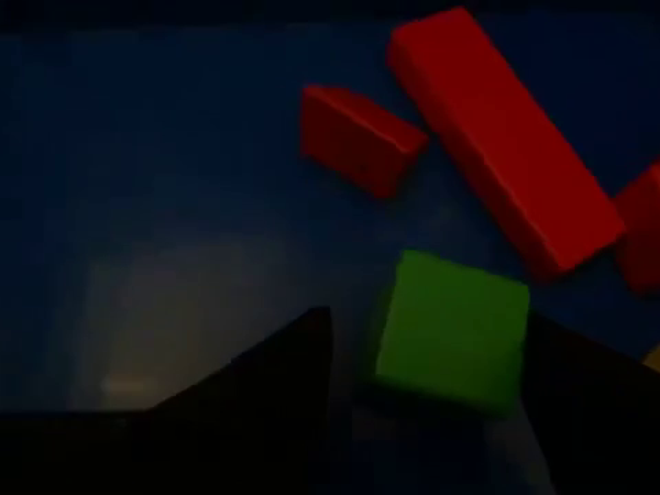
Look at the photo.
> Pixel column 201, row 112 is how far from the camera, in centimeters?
~13.4 centimeters
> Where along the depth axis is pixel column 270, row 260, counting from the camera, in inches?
~4.7 inches
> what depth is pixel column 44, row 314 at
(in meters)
~0.111 meters
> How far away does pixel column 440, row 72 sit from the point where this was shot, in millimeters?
~130 millimeters
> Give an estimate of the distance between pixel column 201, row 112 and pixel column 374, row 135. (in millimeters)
~55 millimeters
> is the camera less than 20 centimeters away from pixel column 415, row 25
yes
